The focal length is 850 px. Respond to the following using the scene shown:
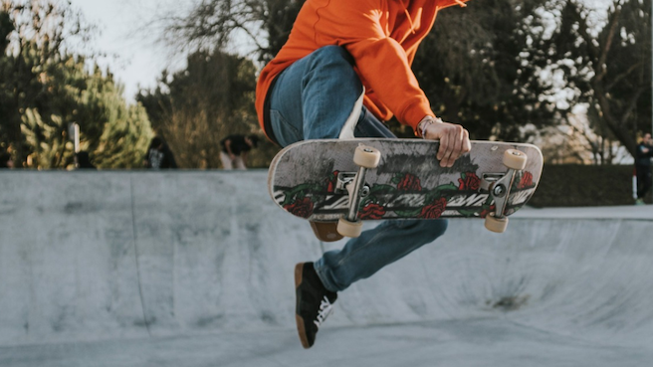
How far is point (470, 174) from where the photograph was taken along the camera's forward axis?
331cm

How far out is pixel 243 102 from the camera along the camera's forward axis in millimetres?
23255

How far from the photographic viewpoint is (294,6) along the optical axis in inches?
841

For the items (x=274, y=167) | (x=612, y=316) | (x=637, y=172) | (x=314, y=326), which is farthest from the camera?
(x=637, y=172)

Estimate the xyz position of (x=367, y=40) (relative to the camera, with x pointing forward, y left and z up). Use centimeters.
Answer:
(313, -15, 53)

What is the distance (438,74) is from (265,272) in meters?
15.0

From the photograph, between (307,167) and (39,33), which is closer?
(307,167)

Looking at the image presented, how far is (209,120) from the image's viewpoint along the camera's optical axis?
24.1 meters

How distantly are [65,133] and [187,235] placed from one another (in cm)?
2223

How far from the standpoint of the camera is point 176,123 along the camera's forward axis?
82.8ft

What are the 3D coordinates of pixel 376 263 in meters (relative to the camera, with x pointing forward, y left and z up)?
(3.67, -0.22, -0.35)

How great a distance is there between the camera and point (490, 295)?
1049 centimetres

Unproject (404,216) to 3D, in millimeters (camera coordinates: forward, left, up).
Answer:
(3386, -315, -132)

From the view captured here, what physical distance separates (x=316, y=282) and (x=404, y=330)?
552 cm

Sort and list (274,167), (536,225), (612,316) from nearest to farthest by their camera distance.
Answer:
1. (274,167)
2. (612,316)
3. (536,225)

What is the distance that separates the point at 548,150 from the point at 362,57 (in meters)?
37.6

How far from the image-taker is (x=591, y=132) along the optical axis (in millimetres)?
44516

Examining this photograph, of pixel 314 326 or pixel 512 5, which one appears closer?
pixel 314 326

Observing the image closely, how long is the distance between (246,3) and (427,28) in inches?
723

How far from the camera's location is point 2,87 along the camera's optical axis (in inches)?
1097

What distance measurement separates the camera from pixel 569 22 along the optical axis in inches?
946

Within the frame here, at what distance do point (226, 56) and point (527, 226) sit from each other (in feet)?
40.5

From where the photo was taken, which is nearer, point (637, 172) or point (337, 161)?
point (337, 161)
